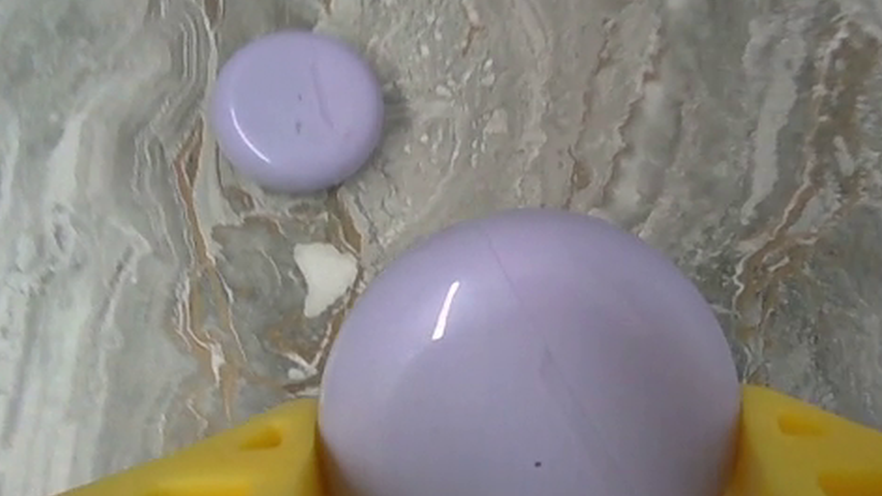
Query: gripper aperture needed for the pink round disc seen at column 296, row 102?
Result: The pink round disc seen at column 296, row 102: about 48 millimetres.
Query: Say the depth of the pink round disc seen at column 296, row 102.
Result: I'd say 210 millimetres.
